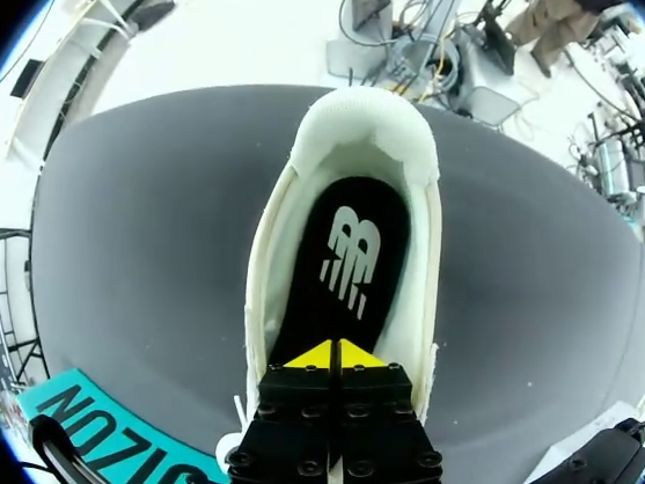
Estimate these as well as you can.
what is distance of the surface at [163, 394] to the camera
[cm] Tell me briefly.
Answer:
The depth of the surface at [163, 394] is 18 cm.
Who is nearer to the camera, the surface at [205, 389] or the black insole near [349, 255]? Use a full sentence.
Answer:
Of the two, the surface at [205, 389] and the black insole near [349, 255], the one nearest the camera is the black insole near [349, 255].
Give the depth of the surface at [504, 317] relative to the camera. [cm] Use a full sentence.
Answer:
Relative to the camera, the surface at [504, 317] sits at a depth of 16 cm.
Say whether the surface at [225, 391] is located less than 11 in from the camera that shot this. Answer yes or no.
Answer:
yes
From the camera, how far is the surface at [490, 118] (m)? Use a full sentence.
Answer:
The camera is separated from the surface at [490, 118] by 0.75 m.
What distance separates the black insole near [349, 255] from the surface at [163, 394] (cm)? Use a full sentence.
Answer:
The surface at [163, 394] lies at a distance from the black insole near [349, 255] of about 25 cm.
